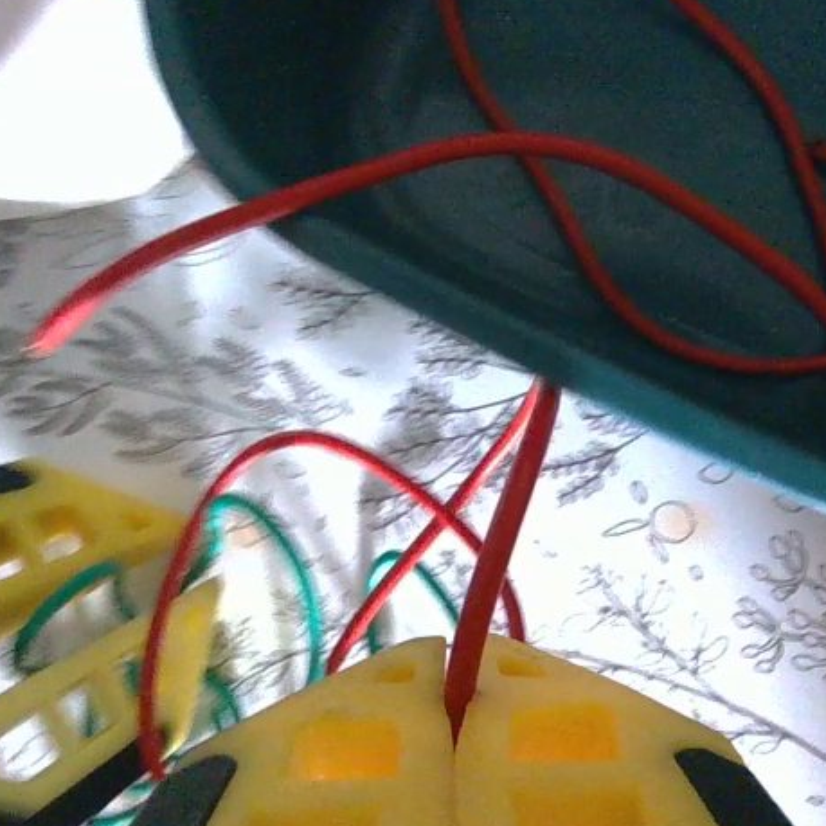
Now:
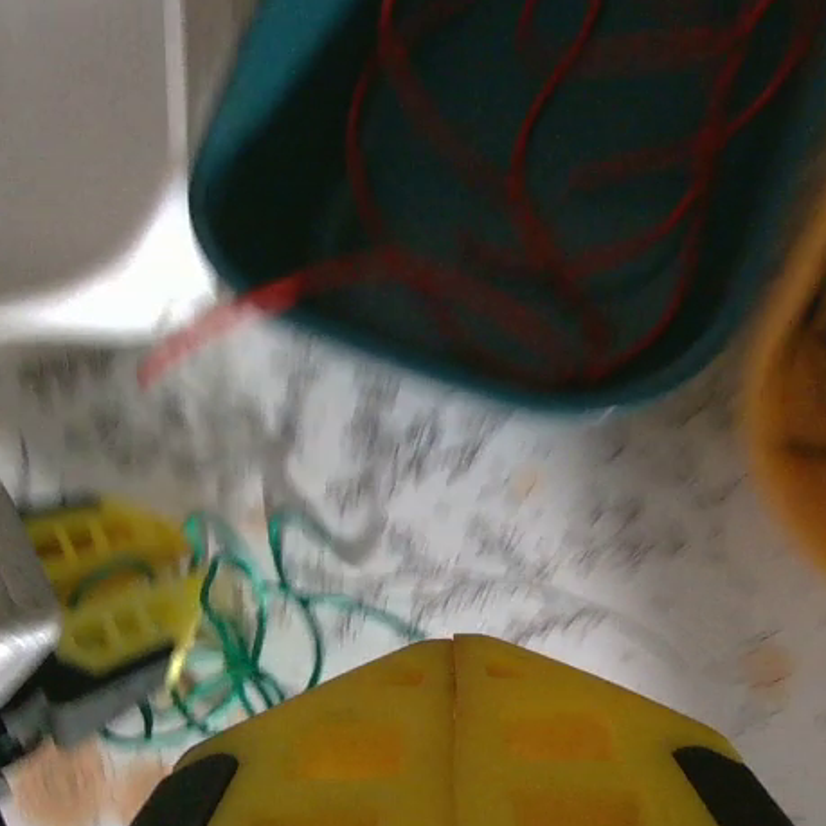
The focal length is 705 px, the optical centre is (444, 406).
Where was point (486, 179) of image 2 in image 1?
[670, 6]
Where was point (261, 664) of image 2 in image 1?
hidden
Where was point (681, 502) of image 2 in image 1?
out of view
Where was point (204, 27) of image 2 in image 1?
out of view
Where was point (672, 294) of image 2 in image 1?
out of view
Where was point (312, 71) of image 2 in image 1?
out of view
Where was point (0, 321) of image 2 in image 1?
out of view
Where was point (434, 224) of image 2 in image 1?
[571, 77]
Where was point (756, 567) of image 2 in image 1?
out of view
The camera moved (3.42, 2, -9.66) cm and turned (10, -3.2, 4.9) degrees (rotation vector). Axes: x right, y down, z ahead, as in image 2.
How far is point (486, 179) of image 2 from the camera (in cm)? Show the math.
In image 1: (670, 6)
Lens distortion: small
With the camera's turn undone = (670, 6) rotated by (-10, 3.2, -4.9) degrees = (666, 132)
Shift in x = 666 - 486 = 180 px
Pixels from centre = 666 - 444 = 222 px
Depth = (focal length * move right - pixels from centre * move ahead) / shift = (705 * 3.42 - 222 * (-9.66)) / 180 = (2411.1 - (-2144.52)) / 180 = 4555.62 / 180 = 25.3 cm
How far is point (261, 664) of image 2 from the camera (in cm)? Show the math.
In image 1: hidden, so can't triangulate
Depth ~ 24.7 cm
